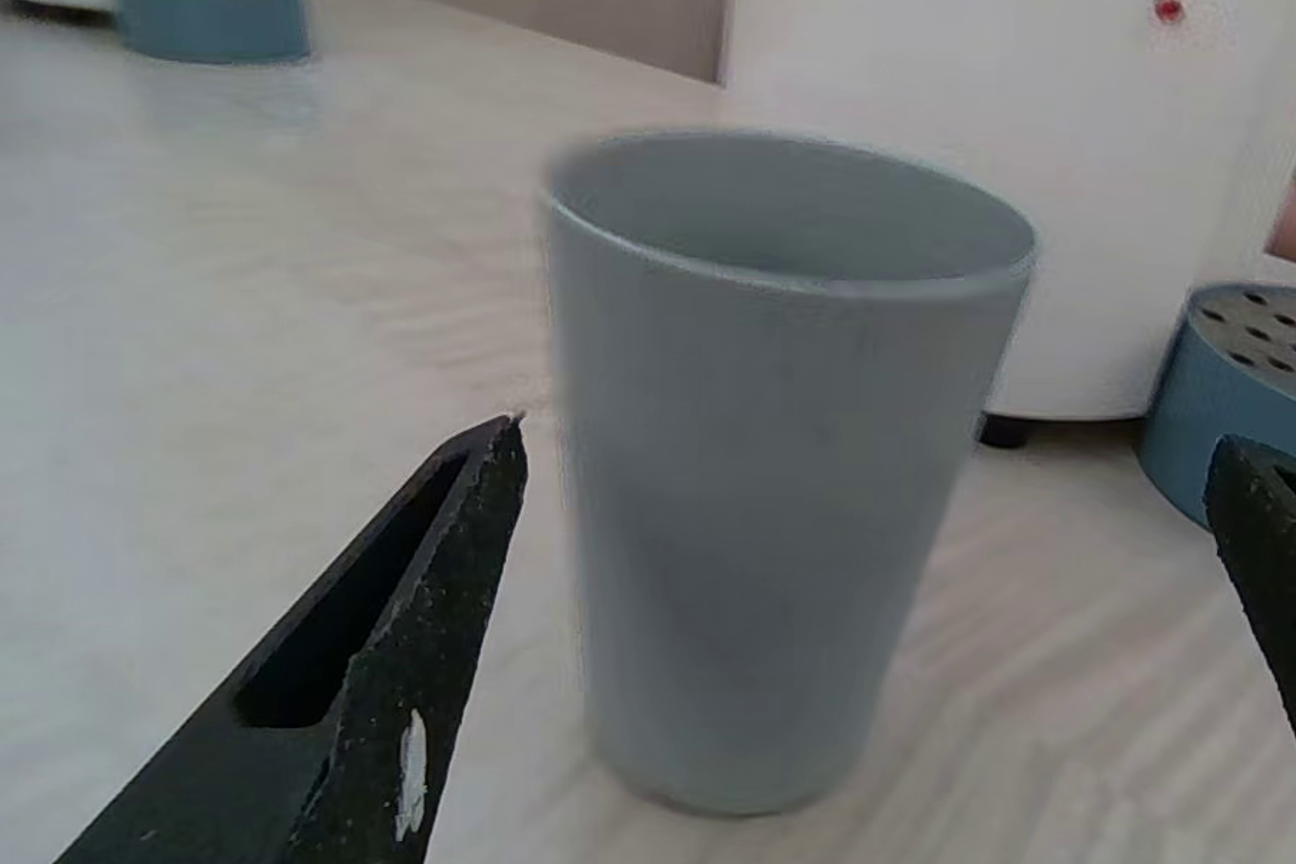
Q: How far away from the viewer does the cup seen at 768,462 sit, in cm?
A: 13.2 centimeters
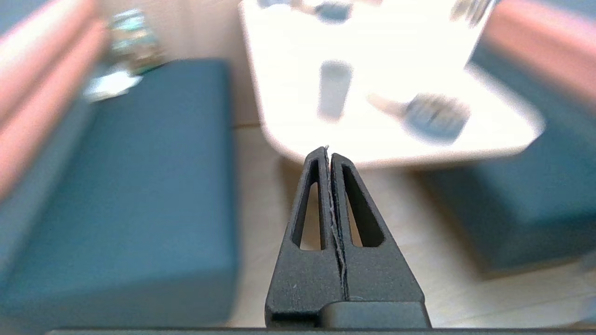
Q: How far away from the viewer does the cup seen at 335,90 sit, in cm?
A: 60.8 centimeters
